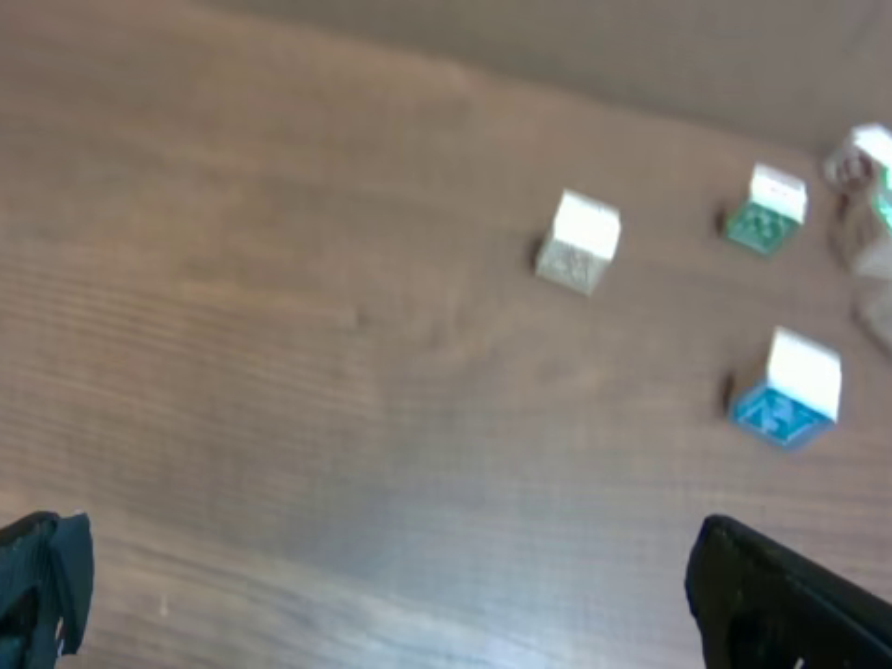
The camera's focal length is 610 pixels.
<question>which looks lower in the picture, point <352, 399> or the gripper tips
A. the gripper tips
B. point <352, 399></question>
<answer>A.</answer>
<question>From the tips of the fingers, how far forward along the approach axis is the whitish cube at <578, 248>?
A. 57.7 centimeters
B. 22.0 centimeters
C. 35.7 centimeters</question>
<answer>B.</answer>
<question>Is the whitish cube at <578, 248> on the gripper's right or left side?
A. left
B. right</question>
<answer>B.</answer>
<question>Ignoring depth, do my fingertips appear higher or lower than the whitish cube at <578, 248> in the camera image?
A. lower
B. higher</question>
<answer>A.</answer>
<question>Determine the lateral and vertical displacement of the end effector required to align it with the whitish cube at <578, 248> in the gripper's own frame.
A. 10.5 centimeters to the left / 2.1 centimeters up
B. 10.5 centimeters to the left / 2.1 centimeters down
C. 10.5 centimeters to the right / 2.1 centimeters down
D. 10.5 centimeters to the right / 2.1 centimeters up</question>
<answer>C.</answer>
